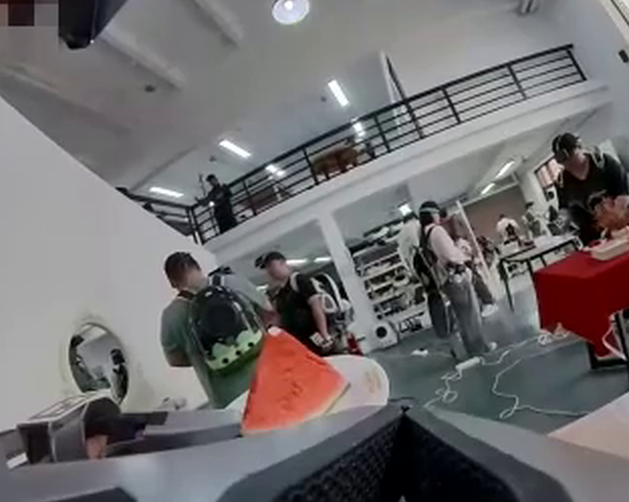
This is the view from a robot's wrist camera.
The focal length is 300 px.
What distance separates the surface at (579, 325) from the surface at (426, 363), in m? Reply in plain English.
Straight-line distance, the surface at (579, 325) to the surface at (426, 363): 2.17 m.
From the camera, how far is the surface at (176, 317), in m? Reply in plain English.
The surface at (176, 317) lies at roughly 1.71 m from the camera.
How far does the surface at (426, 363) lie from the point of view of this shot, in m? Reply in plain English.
The surface at (426, 363) lies at roughly 3.05 m from the camera.
